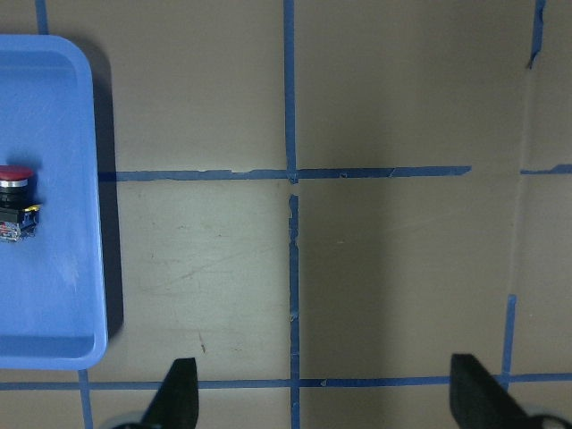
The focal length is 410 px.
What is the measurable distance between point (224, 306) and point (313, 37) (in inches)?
11.55

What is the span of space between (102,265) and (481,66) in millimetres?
428

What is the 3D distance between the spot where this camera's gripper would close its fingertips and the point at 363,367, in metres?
0.339

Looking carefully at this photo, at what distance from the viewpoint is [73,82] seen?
0.406 m

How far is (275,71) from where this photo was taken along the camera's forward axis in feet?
1.341

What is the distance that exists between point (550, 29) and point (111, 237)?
0.492 meters

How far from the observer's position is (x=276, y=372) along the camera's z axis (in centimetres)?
47.0

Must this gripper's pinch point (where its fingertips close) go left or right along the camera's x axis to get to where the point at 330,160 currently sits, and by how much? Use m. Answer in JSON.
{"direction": "right", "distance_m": 0.030}

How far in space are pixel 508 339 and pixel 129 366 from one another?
43.0 centimetres

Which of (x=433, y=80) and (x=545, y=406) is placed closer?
(x=433, y=80)

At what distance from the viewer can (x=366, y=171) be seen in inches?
16.86

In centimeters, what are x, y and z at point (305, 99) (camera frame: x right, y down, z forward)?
(1.5, -11.4, 41.4)

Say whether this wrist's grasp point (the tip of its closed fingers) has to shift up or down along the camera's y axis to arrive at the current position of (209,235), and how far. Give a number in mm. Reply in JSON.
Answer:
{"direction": "up", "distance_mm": 35}

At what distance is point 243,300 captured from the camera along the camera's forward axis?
0.453 metres

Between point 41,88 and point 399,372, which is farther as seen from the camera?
point 399,372

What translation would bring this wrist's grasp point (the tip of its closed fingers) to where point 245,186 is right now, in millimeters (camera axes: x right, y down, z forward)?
(-58, -87, 270)

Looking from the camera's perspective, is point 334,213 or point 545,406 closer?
point 334,213

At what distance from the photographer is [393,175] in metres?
0.430

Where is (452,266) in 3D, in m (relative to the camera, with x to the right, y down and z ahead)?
(0.177, 0.058, 0.449)

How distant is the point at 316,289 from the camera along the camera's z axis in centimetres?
45.2

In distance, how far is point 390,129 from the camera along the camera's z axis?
0.421 meters

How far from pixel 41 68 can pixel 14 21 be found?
50mm

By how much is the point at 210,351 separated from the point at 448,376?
0.273 m

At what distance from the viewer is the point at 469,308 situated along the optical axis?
1.504 ft

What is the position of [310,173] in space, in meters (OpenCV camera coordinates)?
(0.021, -0.041, 0.428)
